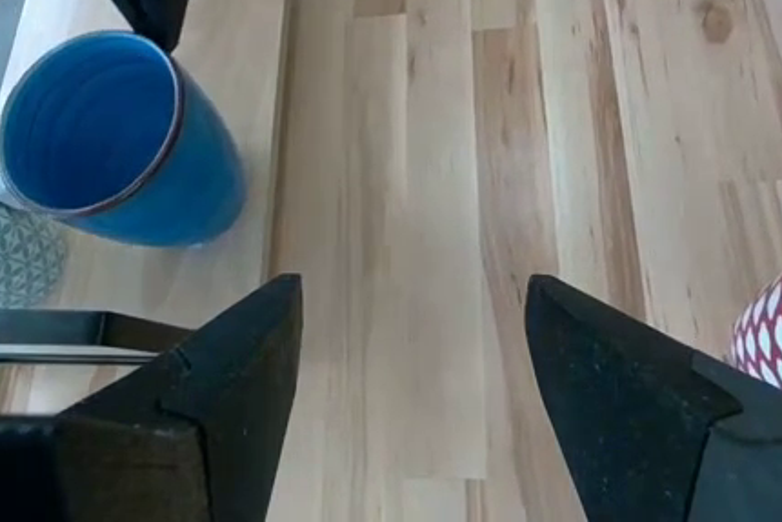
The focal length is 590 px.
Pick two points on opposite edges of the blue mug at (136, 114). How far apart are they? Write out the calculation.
True span ≈ 8.4 cm
Endpoints: (97, 233), (159, 48)
Span in pixels = √((159 − 97)² + (233 − 48)²) = 195 px
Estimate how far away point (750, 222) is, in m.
0.325
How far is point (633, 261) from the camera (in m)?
0.330
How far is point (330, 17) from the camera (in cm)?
42.5
